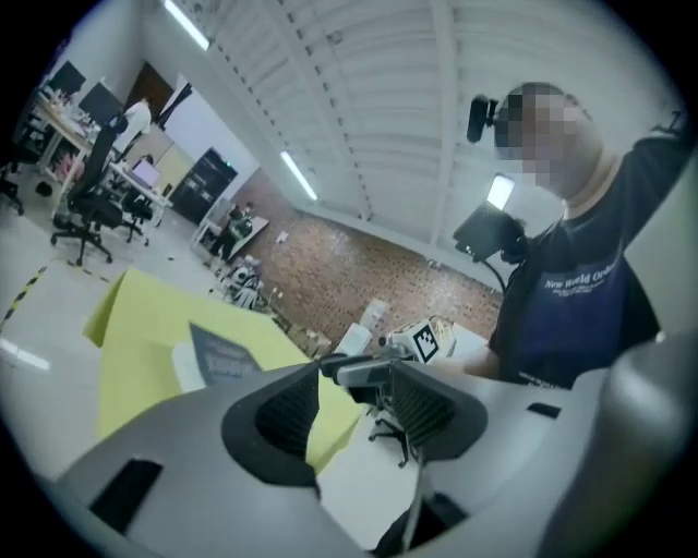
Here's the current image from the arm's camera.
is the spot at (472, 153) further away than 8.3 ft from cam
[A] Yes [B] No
B

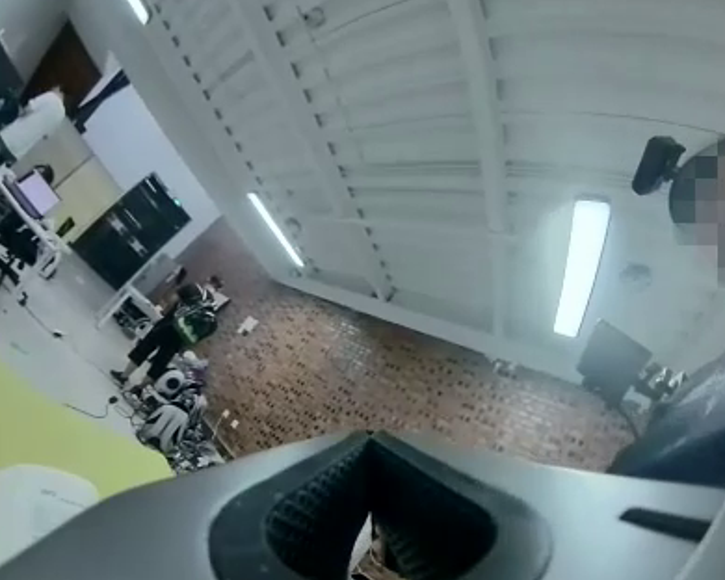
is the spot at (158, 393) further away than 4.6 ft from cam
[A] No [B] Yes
B

